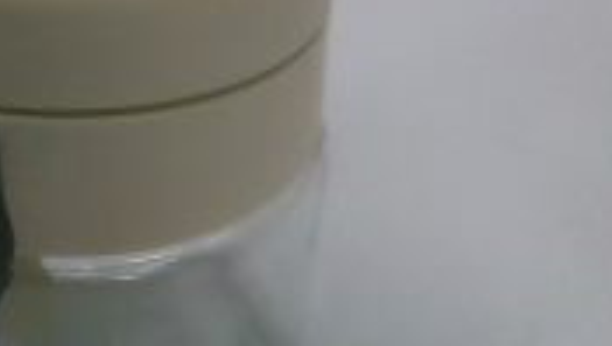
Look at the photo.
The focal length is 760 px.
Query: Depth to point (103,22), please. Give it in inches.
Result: 3.8 in
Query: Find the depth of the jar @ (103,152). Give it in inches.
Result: 4.1 in
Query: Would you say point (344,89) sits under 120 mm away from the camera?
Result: nope
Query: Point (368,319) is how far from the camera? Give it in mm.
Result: 205 mm
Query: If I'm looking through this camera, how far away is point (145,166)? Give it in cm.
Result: 10.9 cm
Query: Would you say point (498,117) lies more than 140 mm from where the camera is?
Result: yep
